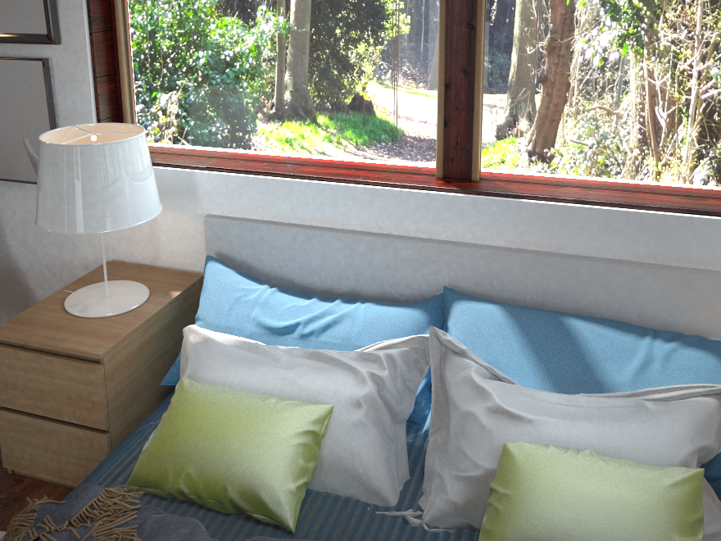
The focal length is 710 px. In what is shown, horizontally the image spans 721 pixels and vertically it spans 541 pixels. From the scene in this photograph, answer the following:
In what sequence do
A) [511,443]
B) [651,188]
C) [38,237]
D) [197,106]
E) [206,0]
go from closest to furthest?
[511,443] → [651,188] → [206,0] → [197,106] → [38,237]

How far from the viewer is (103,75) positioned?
8.61 ft

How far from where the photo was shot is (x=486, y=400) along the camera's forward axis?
1908 millimetres

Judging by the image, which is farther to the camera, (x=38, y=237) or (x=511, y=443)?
(x=38, y=237)

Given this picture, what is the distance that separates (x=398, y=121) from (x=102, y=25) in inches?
46.8

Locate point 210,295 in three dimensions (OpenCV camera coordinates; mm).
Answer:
(-503, 79, 2440)

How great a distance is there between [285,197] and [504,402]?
1.05 meters

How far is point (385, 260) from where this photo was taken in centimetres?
244

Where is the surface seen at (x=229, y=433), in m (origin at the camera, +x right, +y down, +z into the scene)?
(-0.33, 0.40, 1.91)

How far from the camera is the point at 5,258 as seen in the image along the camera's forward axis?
3.03 m

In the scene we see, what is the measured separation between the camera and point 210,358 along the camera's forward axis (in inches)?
86.1

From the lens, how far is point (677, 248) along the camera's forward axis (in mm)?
2166

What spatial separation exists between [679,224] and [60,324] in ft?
6.37

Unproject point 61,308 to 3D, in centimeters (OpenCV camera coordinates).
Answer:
(-100, 12, 245)

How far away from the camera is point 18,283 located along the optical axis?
3.06 m

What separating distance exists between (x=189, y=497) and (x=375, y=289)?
90 centimetres

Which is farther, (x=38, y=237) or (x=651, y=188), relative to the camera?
(x=38, y=237)

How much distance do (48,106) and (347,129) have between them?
1.15 m

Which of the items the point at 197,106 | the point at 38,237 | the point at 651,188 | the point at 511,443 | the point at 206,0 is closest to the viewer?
the point at 511,443

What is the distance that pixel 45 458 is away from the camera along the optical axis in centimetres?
241

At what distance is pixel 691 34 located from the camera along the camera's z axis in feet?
6.69

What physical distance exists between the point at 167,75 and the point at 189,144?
28 centimetres

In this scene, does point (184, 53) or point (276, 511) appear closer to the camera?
point (276, 511)
